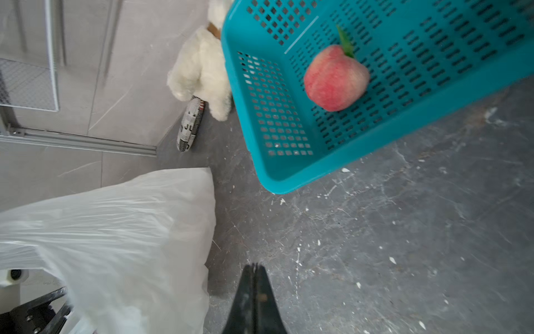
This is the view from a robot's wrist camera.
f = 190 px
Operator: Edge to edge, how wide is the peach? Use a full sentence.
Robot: To grasp the peach, the gripper must open about 64 mm.
